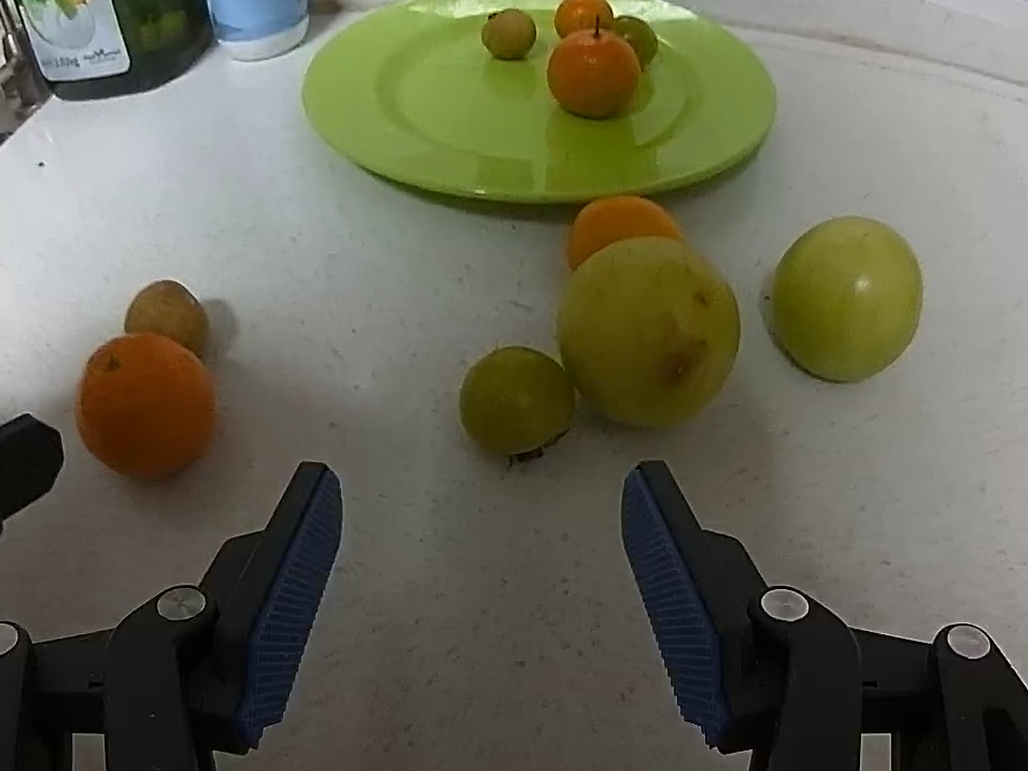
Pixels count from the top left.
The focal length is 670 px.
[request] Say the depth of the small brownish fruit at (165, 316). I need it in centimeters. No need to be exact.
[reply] Close to 19 centimeters.
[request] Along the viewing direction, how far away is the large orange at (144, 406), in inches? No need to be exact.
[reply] 6 inches, roughly.
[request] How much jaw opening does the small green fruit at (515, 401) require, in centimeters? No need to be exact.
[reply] Something like 3 centimeters.
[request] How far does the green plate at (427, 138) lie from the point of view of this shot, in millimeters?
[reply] I'd say 275 millimeters.
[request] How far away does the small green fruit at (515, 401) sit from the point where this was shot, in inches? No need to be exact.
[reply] About 6 inches.
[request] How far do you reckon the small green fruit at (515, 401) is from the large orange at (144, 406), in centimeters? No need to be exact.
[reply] About 10 centimeters, straight-line.
